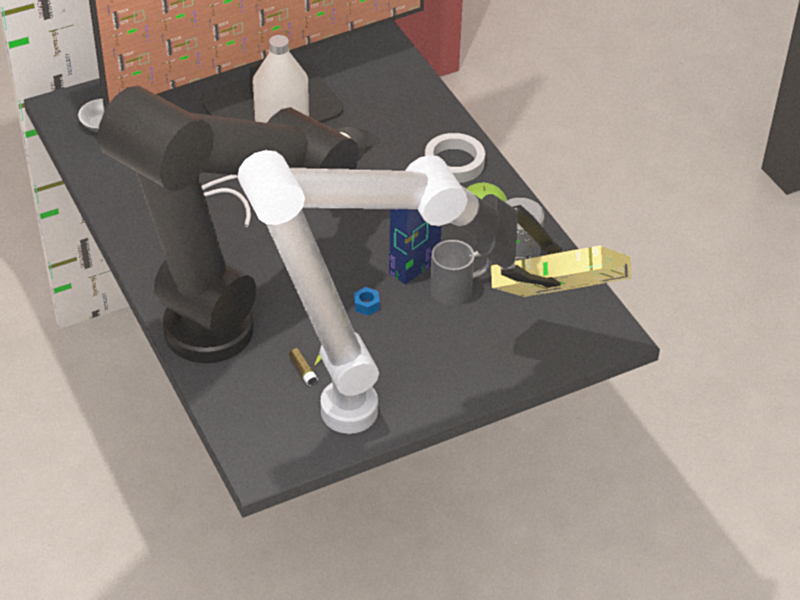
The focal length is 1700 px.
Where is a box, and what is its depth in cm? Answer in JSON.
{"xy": [568, 270], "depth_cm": 247.5}
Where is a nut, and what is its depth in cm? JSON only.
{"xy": [367, 296], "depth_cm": 271.7}
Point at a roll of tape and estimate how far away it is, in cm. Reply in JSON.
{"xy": [460, 144], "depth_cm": 297.5}
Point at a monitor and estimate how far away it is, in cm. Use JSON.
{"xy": [223, 44], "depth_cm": 289.8}
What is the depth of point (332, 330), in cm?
237.6
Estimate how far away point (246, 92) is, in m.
3.067
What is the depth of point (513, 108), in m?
4.003
